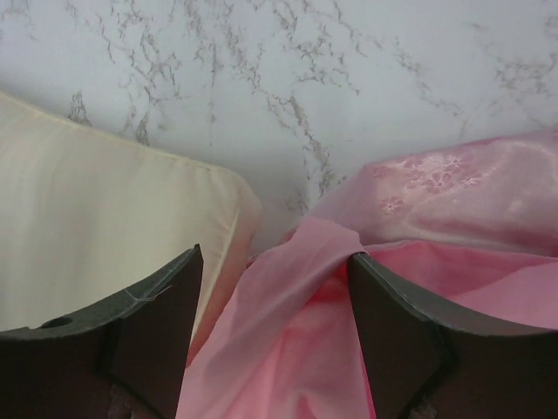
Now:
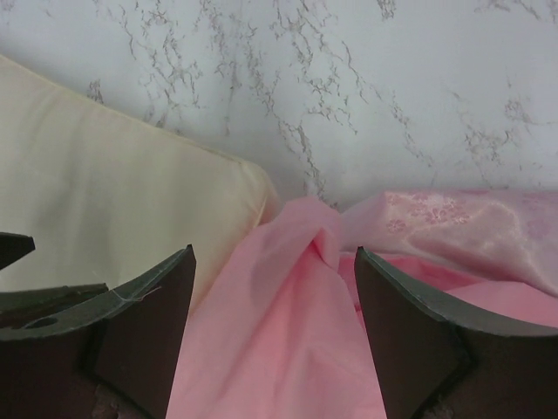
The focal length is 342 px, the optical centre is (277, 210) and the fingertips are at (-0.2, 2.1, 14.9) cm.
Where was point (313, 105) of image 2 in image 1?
[304, 71]
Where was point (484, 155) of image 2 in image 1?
[526, 89]
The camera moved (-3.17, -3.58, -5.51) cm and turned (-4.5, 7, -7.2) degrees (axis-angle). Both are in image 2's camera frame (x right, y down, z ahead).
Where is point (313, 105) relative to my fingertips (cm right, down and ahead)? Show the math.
Same point in image 1: (304, 71)
Lens distortion: small
Corrected for the turn = (304, 71) rotated by (4.5, -7, 7.2) degrees = (282, 42)
Shift in y = 42 - 105 = -63 px
Pixels from centre = 42 - 210 = -168 px
Depth = (focal length * move down - pixels from centre * move ahead) / shift = (342 * (-3.58) - (-168) * (-5.51)) / (-63) = (-1224.36 - 925.68) / (-63) = -2150.04 / (-63) = 34.1 cm
Right of the camera = (x - centre x) * depth / focal length = (313 - 277) * 34.1 / 342 = 3.6 cm
Down from the camera = (y - centre y) * depth / focal length = (105 - 210) * 34.1 / 342 = -10.5 cm
Offset = (right, down, depth) - fingertips = (3.6, -10.5, 34.1) - (-0.2, 2.1, 14.9) = (3.8, -12.6, 19.2) cm
Between the fingers? no
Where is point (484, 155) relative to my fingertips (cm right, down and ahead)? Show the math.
Same point in image 1: (526, 89)
Lens distortion: small
Corrected for the turn = (526, 89) rotated by (4.5, -7, 7.2) degrees = (486, 97)
Shift in y = 97 - 155 = -58 px
Pixels from centre = 97 - 210 = -113 px
Depth = (focal length * move down - pixels from centre * move ahead) / shift = (342 * (-3.58) - (-113) * (-5.51)) / (-58) = (-1224.36 - 622.63) / (-58) = -1846.99 / (-58) = 31.8 cm
Right of the camera: about 19.5 cm
Down from the camera: about -5.1 cm
Offset = (right, down, depth) - fingertips = (19.5, -5.1, 31.8) - (-0.2, 2.1, 14.9) = (19.7, -7.2, 16.9) cm
Between the fingers? no
